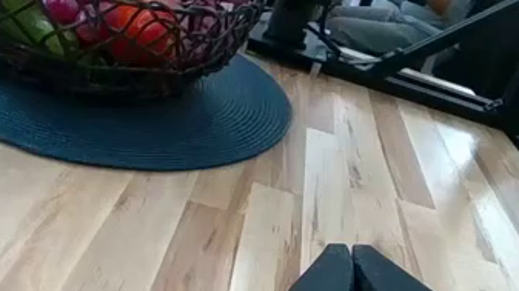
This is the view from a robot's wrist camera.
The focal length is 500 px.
1. How far is the basket located at (80, 16) from the fingertips, broken down into sideways, up-down and forward-back?
A: left by 0.184 m, then up by 0.046 m, then forward by 0.292 m B: right by 0.184 m, then up by 0.046 m, then forward by 0.292 m C: right by 0.184 m, then down by 0.046 m, then forward by 0.292 m D: left by 0.184 m, then down by 0.046 m, then forward by 0.292 m
A
